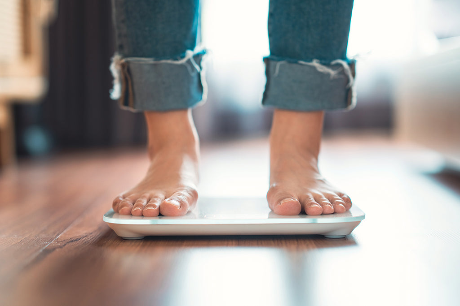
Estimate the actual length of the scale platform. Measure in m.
The object referred to as the scale platform is roughly 0.299m long.
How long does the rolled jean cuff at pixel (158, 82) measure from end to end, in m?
The maximum extent of the rolled jean cuff at pixel (158, 82) is roughly 0.121m.
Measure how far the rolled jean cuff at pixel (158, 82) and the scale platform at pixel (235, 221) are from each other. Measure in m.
Straight-line distance, the rolled jean cuff at pixel (158, 82) to the scale platform at pixel (235, 221): 0.236m.
